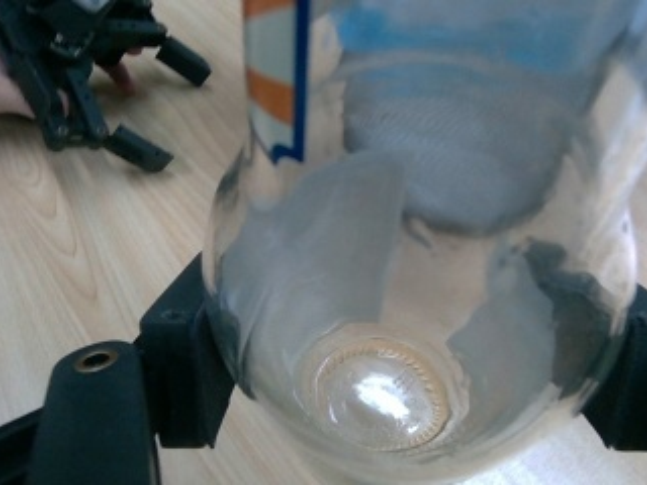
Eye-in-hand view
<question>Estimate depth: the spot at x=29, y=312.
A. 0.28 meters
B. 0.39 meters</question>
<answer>A</answer>
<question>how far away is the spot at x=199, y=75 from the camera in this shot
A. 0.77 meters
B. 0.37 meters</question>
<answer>B</answer>
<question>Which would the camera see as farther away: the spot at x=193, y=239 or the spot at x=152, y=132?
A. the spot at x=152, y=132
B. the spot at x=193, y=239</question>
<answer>A</answer>
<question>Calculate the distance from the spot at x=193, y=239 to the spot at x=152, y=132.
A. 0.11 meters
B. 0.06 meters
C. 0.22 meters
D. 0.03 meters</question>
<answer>A</answer>
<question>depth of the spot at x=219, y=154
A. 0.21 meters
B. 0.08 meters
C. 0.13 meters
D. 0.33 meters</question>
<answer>D</answer>
